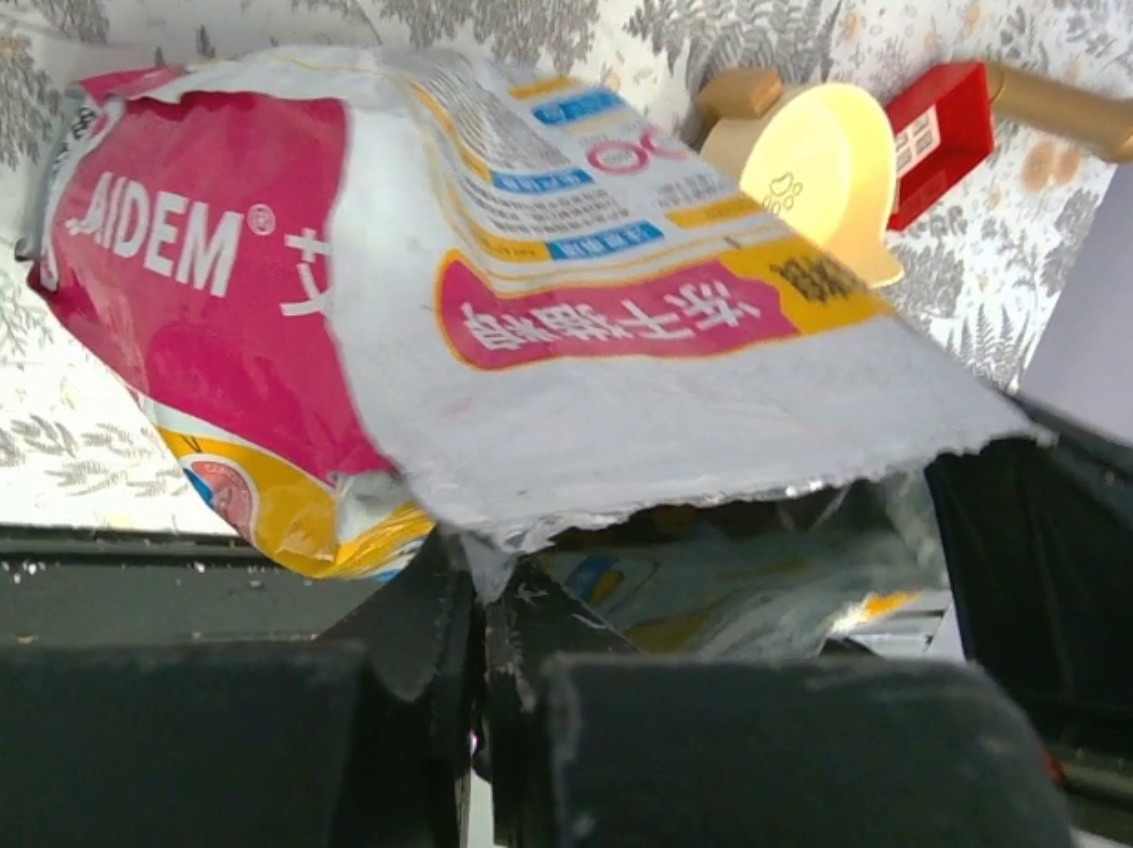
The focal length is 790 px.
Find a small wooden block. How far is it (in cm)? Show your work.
Pixel: (741, 92)
Edges: (694, 100), (784, 87)
Apparent size = sqrt((784 - 694)^2 + (100 - 87)^2) = 91 px
Real size ≈ 5.0 cm
Depth = focal length * real size / apparent size = 790 * 5.0 / 91 = 43.4 cm
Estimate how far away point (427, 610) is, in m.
0.091
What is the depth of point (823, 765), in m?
0.031
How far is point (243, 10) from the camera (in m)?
0.322
